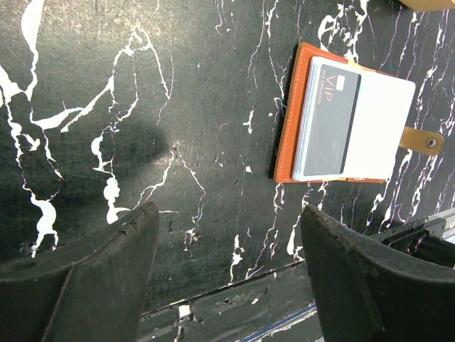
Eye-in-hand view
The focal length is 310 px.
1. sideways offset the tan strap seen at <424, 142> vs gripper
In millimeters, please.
Roughly 192 millimeters to the right for the tan strap seen at <424, 142>.
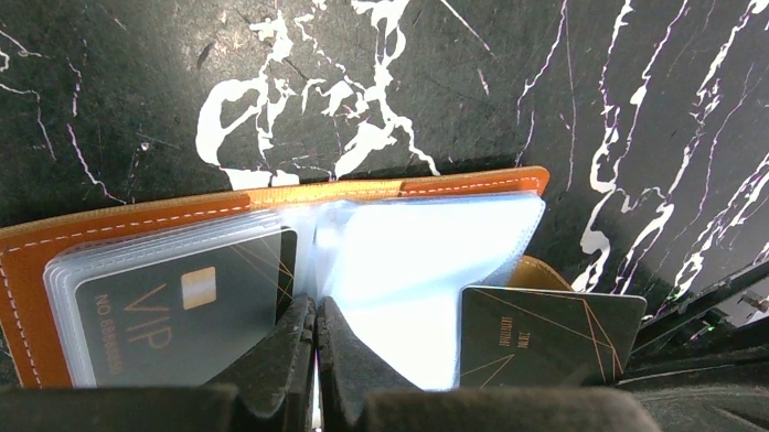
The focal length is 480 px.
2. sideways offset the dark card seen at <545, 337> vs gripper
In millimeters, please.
Roughly 78 millimeters to the right for the dark card seen at <545, 337>.
